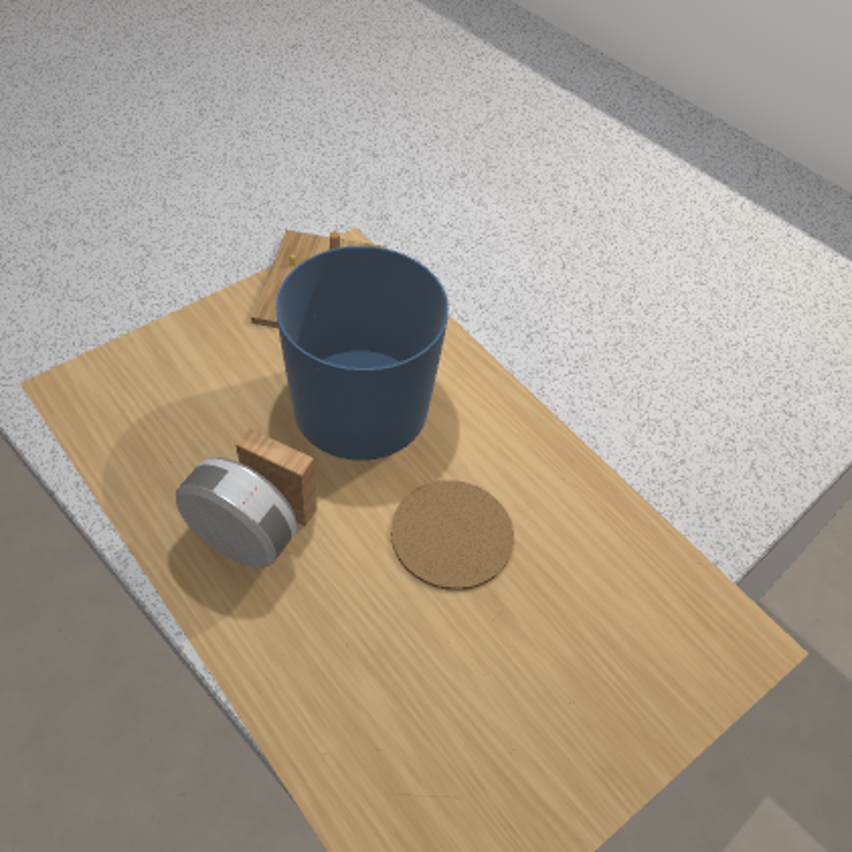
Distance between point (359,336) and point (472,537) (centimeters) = 20.6
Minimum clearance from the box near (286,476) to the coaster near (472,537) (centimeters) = 5.9
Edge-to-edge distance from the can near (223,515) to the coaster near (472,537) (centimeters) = 7.6
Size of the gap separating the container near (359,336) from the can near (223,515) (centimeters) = 8.0
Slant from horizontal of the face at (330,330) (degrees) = 87
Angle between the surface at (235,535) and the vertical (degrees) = 0
